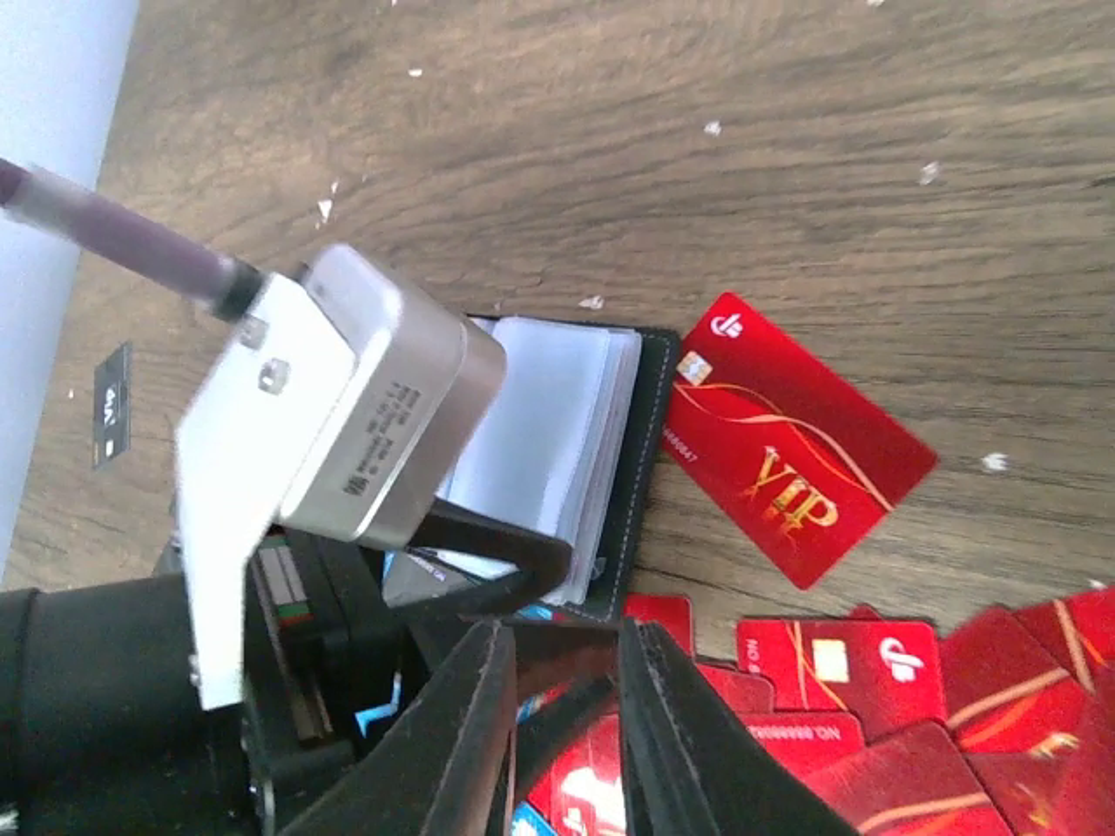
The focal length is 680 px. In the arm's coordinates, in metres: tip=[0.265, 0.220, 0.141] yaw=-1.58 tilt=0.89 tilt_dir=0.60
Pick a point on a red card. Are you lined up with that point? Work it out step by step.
Red card: pixel (791, 451)
Where the gripper would land if lowered vertically: (812, 629)
Gap right in the image ≈ -0.002 m
Gap up in the image ≈ 0.052 m
Image right, in the arm's axes = (cos(yaw), sin(yaw)) = (cos(-1.58), sin(-1.58)) = (-0.009, -1.000)
Image up, in the arm's axes = (-sin(yaw), cos(yaw)) = (1.000, -0.009)
Move = gap right × image right + gap up × image up = -0.002 × (-0.009, -1.000) + 0.052 × (1.000, -0.009) = (0.052, 0.002) m
Target = tip + move = (0.265, 0.220) + (0.052, 0.002) = (0.317, 0.222) m
Length of the move = √(0.052² + 0.002²) = 0.052 m
Lined up (within 0.02 m)? 0.052 ≥ 0.02, so no
